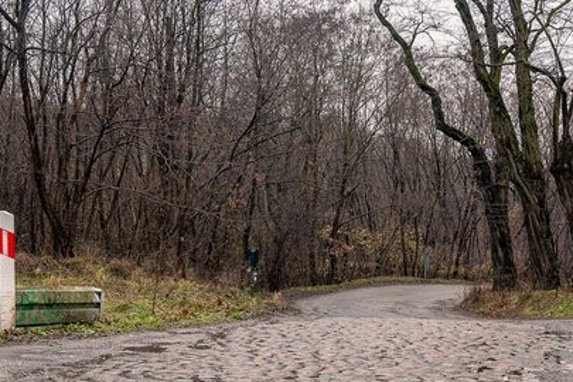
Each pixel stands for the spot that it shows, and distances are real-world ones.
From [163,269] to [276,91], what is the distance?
8.34 m

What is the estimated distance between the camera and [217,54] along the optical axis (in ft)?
91.6

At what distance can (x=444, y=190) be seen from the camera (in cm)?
5356

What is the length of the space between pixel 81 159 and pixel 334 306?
8471mm

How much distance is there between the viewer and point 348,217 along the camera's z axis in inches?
1926

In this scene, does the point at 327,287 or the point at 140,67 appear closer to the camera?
the point at 140,67

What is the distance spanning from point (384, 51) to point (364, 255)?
1299cm

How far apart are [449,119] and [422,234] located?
12.1 meters

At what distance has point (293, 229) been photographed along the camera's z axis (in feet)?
131

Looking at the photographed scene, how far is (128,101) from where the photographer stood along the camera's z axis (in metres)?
23.5

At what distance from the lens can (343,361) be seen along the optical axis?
835cm

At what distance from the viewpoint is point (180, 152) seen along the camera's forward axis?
24.2 m

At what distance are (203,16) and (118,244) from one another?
873 centimetres

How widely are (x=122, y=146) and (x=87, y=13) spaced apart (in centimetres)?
366

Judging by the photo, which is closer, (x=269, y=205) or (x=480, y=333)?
(x=480, y=333)

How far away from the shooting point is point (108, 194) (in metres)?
31.5

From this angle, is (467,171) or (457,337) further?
(467,171)

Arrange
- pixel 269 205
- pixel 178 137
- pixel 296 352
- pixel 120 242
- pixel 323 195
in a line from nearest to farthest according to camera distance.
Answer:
pixel 296 352 < pixel 178 137 < pixel 120 242 < pixel 269 205 < pixel 323 195

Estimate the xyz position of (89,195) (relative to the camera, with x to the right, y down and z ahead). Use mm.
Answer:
(-5822, 192, 26602)

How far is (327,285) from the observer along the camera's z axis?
4433cm

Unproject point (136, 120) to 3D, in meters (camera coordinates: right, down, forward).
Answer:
(-3.81, -1.78, 22.89)

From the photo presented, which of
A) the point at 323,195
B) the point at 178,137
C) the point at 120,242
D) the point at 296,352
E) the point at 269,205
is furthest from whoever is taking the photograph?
the point at 323,195

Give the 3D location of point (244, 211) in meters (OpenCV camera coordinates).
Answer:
(-1.58, 0.82, 33.27)
